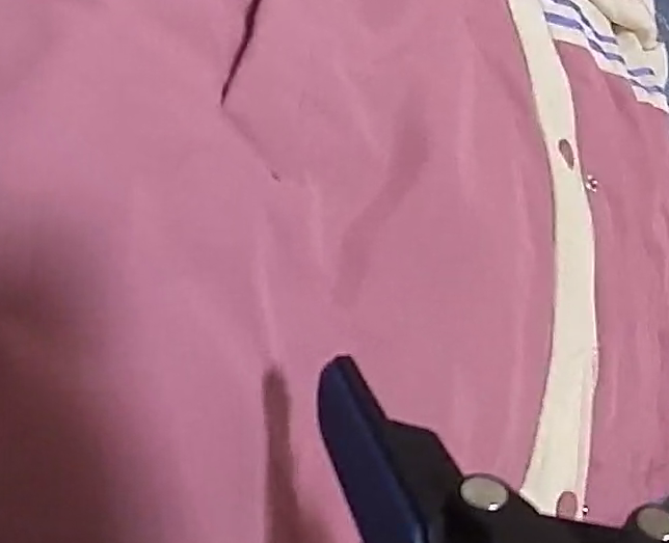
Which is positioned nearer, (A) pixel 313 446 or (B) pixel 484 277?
(A) pixel 313 446

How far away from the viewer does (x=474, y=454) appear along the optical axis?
182 mm

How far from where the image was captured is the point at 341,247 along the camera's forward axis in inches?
6.07

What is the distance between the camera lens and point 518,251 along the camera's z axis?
8.43 inches

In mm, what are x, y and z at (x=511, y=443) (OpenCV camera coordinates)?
(60, 56, 201)

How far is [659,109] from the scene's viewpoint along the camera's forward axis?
41.0 centimetres

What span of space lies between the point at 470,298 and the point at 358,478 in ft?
0.324

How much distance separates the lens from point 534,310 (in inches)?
8.69

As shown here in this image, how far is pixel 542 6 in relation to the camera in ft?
1.032

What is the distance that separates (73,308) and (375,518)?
0.056m

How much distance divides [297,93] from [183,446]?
0.086m

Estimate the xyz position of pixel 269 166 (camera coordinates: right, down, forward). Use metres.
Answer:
(-0.014, -0.022, 0.136)

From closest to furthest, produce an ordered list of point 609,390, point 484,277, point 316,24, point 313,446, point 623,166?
point 313,446, point 316,24, point 484,277, point 609,390, point 623,166

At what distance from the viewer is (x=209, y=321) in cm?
10.9

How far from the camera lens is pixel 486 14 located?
0.782 ft

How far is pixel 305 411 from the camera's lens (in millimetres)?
128

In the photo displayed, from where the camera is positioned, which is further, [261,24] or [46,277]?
[261,24]

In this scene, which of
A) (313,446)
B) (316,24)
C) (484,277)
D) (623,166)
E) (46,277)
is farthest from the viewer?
(623,166)

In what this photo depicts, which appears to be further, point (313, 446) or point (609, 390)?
point (609, 390)

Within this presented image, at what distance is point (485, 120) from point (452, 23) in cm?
3.6

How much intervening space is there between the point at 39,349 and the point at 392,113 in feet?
0.398

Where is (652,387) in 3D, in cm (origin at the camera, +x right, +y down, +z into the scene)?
(18.7, 6.8, 33.3)

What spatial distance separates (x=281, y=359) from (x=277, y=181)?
1.53 inches
